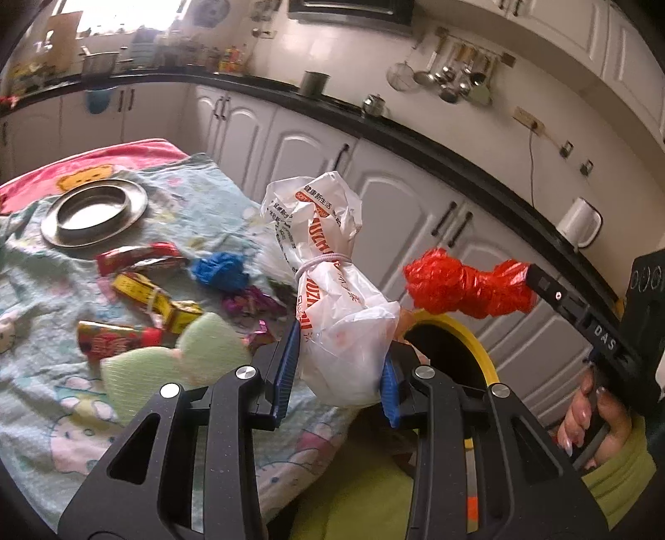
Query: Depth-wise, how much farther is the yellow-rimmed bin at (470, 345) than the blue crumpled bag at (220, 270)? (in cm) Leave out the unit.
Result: 19.6
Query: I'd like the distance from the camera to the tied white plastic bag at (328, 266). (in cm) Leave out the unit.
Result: 13.2
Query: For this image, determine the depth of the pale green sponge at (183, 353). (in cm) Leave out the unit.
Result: 16.5
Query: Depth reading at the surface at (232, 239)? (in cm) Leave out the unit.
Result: 35.2
